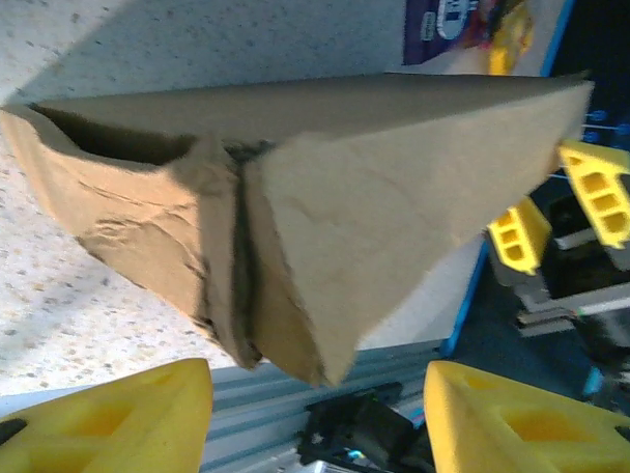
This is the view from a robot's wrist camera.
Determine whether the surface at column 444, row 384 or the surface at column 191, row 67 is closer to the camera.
The surface at column 444, row 384.

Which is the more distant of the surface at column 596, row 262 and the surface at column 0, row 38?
The surface at column 596, row 262.

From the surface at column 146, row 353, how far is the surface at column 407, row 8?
About 34.9 cm.

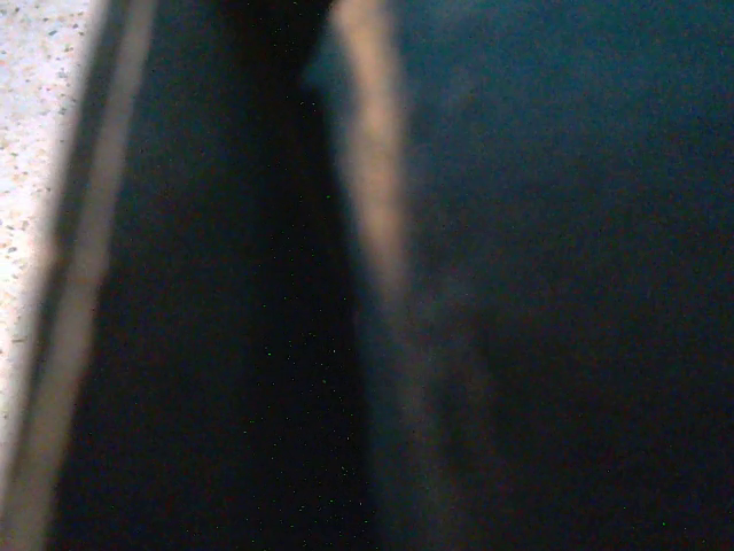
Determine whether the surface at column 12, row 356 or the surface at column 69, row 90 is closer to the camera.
The surface at column 12, row 356.

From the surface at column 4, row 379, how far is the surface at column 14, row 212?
About 6.9 cm.

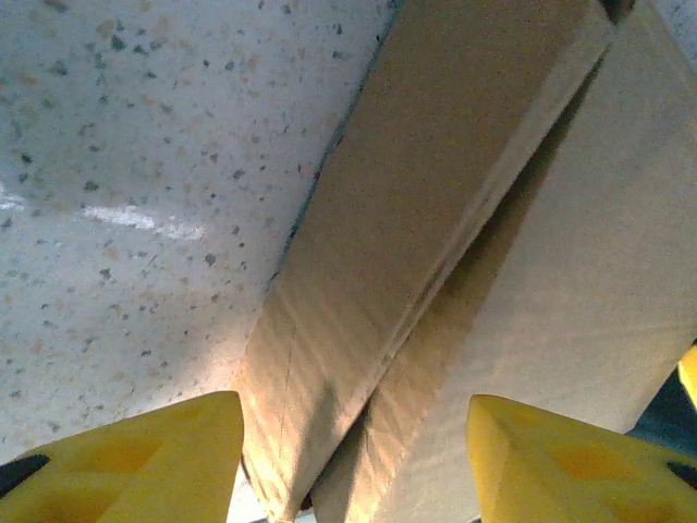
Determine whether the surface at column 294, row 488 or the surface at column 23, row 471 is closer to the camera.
The surface at column 23, row 471.

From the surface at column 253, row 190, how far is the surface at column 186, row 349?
About 6.3 cm.

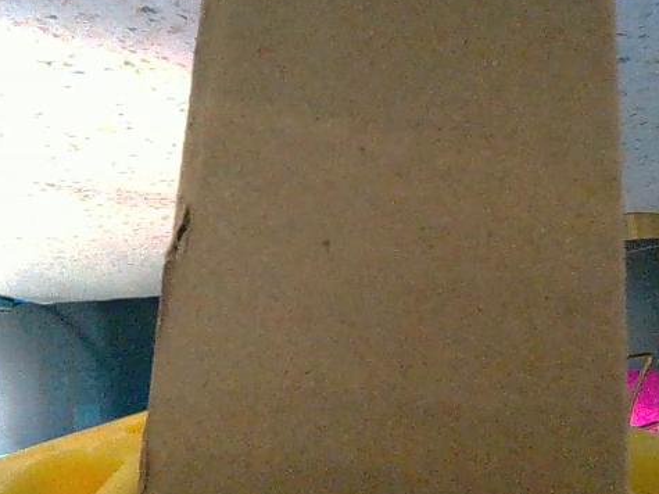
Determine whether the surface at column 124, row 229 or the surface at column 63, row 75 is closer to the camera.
The surface at column 63, row 75.

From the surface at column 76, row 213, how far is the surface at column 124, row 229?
About 4.5 cm.

